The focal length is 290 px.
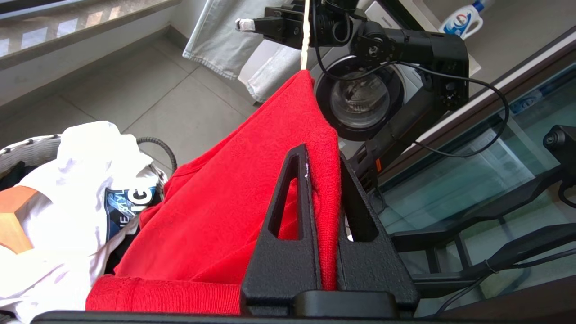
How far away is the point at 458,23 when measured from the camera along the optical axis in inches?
57.97

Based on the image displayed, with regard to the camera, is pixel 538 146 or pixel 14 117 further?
pixel 538 146

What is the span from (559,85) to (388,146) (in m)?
1.401

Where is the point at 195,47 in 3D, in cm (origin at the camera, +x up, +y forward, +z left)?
(36.9, 91.2, 29.4)

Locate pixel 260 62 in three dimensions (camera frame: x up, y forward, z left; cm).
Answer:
(34.0, 96.3, 9.5)

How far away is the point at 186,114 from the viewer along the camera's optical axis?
4.339ft

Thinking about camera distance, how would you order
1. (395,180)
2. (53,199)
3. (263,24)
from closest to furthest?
(263,24) → (53,199) → (395,180)

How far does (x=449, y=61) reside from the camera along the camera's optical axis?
1.516 ft

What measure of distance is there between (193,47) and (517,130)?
5.312ft

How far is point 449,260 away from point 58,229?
0.645 metres

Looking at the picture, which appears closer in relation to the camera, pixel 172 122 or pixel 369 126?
pixel 172 122

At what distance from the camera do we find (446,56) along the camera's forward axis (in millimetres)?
459

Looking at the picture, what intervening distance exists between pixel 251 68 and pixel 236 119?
55.8cm

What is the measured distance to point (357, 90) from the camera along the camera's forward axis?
169.4cm

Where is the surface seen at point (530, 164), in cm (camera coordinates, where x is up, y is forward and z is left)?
(0.3, 148.0, -123.6)

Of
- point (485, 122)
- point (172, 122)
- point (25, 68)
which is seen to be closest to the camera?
point (25, 68)

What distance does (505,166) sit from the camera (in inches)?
61.15

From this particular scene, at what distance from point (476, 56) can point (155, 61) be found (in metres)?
1.669

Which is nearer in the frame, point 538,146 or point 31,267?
point 31,267

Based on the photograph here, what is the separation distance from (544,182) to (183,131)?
1197mm

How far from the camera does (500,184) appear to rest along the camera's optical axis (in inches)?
62.23

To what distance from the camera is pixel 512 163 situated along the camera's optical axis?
5.034 feet

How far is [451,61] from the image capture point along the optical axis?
0.462 meters
